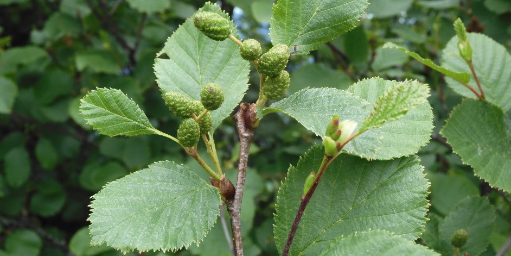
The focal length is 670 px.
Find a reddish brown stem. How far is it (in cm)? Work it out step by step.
Position in the image: (476, 79)
Edge pixels: (469, 61), (484, 99)
Size in the image = √((484 − 469)² + (99 − 61)²) = 41 px
Actual size ≈ 1.9 cm
Depth = focal length × actual size ÷ size in the image = 670 × 1.9 ÷ 41 = 31.0 cm
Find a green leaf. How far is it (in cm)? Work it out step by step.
Position in the image: (154, 209)
Edge pixels: (89, 220), (219, 198)
Size in the image = √((219 − 89)² + (220 − 198)²) = 132 px
Actual size ≈ 4.7 cm
Depth = focal length × actual size ÷ size in the image = 670 × 4.7 ÷ 132 = 23.9 cm
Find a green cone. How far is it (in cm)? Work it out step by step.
Position in the image: (212, 25)
Edge pixels: (193, 16), (230, 34)
Size in the image = √((230 − 193)² + (34 − 16)²) = 41 px
Actual size ≈ 1.4 cm
Depth = focal length × actual size ÷ size in the image = 670 × 1.4 ÷ 41 = 22.9 cm
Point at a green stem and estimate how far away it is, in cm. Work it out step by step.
Position in the image: (212, 154)
Edge pixels: (203, 134), (221, 175)
Size in the image = √((221 − 203)² + (175 − 134)²) = 45 px
Actual size ≈ 1.7 cm
Depth = focal length × actual size ÷ size in the image = 670 × 1.7 ÷ 45 = 25.3 cm
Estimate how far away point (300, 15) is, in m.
0.250
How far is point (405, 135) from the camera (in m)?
0.246
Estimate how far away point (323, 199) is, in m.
0.253
